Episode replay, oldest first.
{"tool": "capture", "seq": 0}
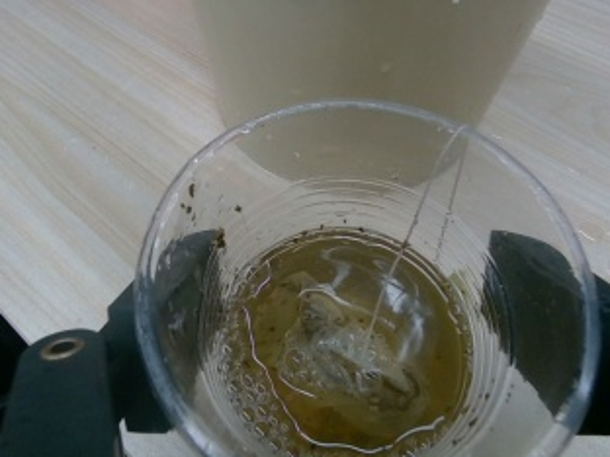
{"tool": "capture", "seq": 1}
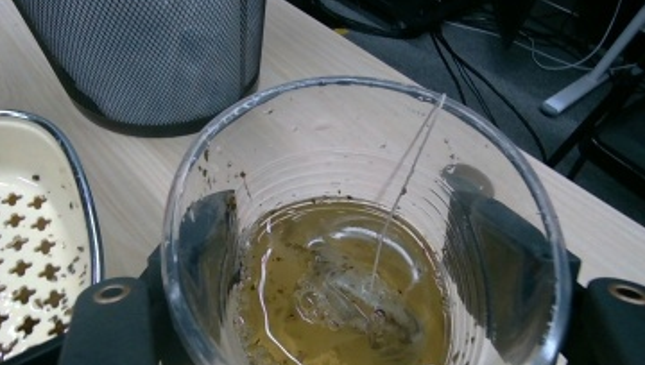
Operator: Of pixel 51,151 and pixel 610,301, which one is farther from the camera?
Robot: pixel 51,151
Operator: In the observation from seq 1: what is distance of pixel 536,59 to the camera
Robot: 1742 millimetres
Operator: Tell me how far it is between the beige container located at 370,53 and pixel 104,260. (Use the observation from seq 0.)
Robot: 127 millimetres
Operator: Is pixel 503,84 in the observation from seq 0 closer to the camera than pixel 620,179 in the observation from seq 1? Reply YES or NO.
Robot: YES
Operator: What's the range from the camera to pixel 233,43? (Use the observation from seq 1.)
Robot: 314 millimetres
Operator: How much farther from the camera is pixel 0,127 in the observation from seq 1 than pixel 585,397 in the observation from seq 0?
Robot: 98 millimetres
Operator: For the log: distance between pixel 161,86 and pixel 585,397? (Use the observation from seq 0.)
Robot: 226 millimetres
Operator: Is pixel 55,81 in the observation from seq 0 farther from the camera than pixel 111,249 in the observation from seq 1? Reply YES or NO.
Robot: NO
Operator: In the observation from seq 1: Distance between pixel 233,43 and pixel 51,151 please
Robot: 189 millimetres
